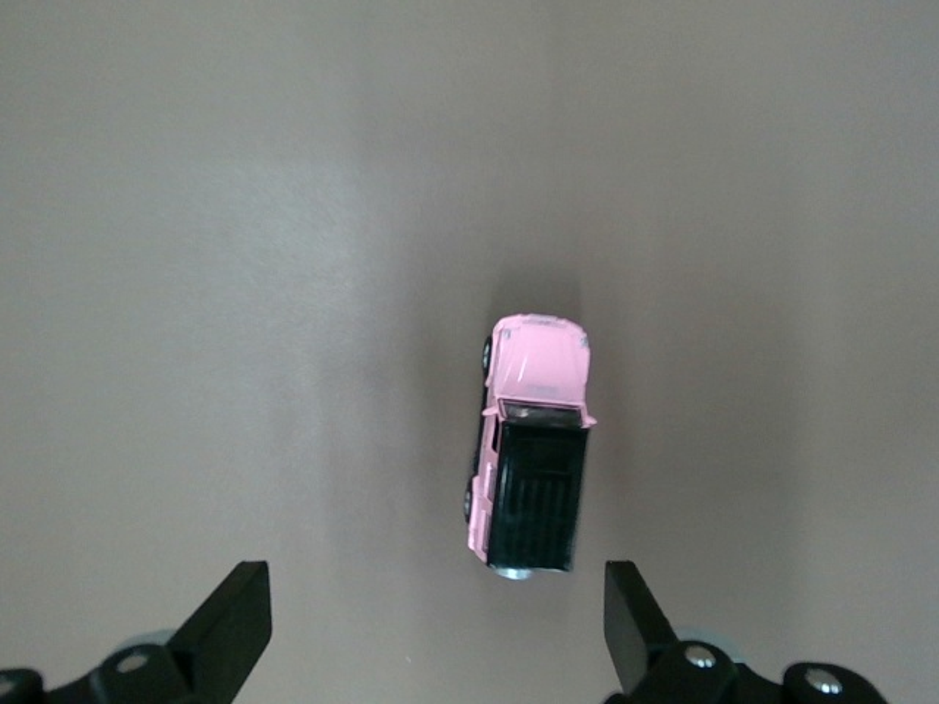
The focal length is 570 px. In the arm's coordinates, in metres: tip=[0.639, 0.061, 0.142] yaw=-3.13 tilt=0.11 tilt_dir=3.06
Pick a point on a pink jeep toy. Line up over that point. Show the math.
Pink jeep toy: at (523, 487)
Spot straight below the gripper: (426, 447)
Error right in the picture ≈ 0.043 m
Error up in the picture ≈ -0.008 m
Picture right, in the arm's axes = (cos(yaw), sin(yaw)) = (cos(-3.13), sin(-3.13)) = (-1.000, -0.012)
Picture up, in the arm's axes = (-sin(yaw), cos(yaw)) = (0.012, -1.000)
Move = error right × picture right + error up × picture up = 0.043 × (-1.000, -0.012) + (-0.008) × (0.012, -1.000) = (-0.043, 0.007) m
Goal = tip + move = (0.639, 0.061) + (-0.043, 0.007) = (0.596, 0.068) m
Length of the move = √((-0.043)² + 0.007²) = 0.044 m
Lined up already (within 0.02 m)? 0.044 ≥ 0.02, so no
